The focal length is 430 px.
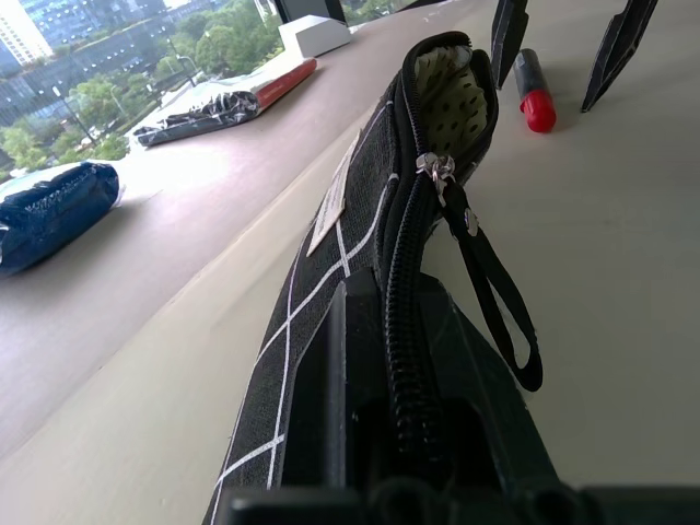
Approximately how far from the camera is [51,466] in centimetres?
17.0

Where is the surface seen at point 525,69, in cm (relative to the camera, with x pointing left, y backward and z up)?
(-11.8, -28.5, 13.1)

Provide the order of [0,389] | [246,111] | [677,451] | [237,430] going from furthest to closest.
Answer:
1. [246,111]
2. [0,389]
3. [237,430]
4. [677,451]

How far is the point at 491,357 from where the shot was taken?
68 millimetres

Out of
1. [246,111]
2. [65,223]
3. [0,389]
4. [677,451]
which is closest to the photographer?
[677,451]

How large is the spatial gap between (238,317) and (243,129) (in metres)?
0.307

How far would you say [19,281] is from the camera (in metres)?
0.336

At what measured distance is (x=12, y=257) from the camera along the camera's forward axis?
1.059 ft

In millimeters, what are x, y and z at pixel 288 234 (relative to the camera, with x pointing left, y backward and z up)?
(35, -249, 17)

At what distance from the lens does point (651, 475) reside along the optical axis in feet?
0.348

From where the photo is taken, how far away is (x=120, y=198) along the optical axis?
0.409 metres

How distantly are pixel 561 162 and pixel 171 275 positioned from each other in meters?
0.228

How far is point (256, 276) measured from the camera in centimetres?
22.6

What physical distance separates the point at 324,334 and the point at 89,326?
22.9 centimetres

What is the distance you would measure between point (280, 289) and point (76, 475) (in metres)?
0.110

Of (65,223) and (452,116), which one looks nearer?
(452,116)

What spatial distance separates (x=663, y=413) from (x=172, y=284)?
234 mm

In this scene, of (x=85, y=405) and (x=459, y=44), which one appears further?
(x=85, y=405)

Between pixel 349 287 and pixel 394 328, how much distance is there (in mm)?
13

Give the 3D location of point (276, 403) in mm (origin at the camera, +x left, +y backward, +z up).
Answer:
(20, -121, -39)

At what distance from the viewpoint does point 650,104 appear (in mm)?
232

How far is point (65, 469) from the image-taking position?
6.55 inches

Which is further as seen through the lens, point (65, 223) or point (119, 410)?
point (65, 223)
